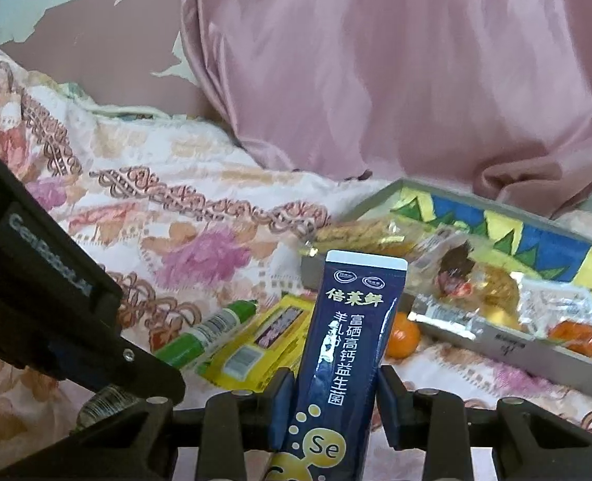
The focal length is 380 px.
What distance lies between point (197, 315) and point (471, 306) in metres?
0.201

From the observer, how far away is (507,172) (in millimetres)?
616

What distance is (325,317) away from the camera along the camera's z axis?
149 millimetres

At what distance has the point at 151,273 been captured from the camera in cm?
30.8

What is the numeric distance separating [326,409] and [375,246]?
0.194 m

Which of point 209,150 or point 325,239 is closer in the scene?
point 325,239

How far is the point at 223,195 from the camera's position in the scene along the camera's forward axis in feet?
1.504

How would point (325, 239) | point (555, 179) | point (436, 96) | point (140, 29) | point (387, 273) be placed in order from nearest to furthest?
point (387, 273)
point (325, 239)
point (555, 179)
point (436, 96)
point (140, 29)

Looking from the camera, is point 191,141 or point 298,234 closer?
point 298,234

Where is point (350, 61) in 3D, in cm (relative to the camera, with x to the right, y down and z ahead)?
(9.4, -33.9, 67.4)

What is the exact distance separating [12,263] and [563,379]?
1.062ft

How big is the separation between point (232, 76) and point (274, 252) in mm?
435

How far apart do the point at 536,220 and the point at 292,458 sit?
450 mm

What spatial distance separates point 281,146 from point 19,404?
581mm

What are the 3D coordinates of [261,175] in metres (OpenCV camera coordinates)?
(-0.046, -0.085, 0.506)

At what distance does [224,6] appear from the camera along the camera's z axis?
24.30 inches

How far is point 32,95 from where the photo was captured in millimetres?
510

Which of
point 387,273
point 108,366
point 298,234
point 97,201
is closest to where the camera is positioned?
point 108,366

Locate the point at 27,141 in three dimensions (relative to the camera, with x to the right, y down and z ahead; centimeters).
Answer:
(-39.2, -15.3, 45.7)

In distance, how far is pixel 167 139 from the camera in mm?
618

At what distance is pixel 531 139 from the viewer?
55.3 cm

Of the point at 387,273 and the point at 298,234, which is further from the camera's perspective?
the point at 298,234

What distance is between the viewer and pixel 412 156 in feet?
2.294
